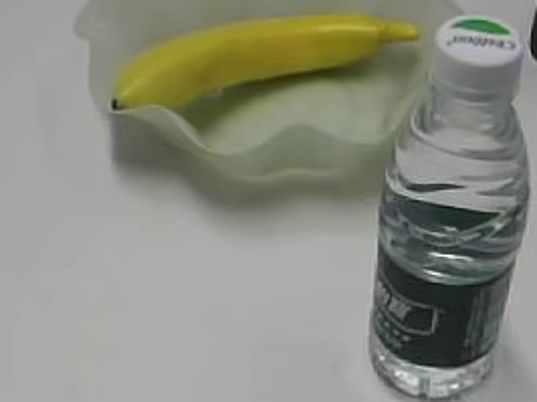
**If the camera faces along -z, as in OpenGL, which would have the smaller z coordinate, the banana or the cap located at column 477, row 47? Format: JSON**
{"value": "the banana"}

**If a level laser beam moves upward across the image from its bottom, which of the banana or the bottle located at column 455, row 198 does it cross first? Format: JSON**
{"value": "the bottle"}

**If a depth map placed the cap located at column 477, row 47 at the distance where the banana really is, would the mapped distance for the cap located at column 477, row 47 be too high or too low? Format: JSON**
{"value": "too high"}

**Reading the image from its right edge, does the cap located at column 477, row 47 come later than the banana? Format: JSON**
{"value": "no"}

**If I put my fingers on the right side of the banana, from the camera's view, are they between the banana and the cap located at column 477, row 47? Format: JSON**
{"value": "yes"}

**When sorting by increasing size, is it an error if the bottle located at column 455, row 198 comes later than the cap located at column 477, row 47? Format: JSON**
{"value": "no"}

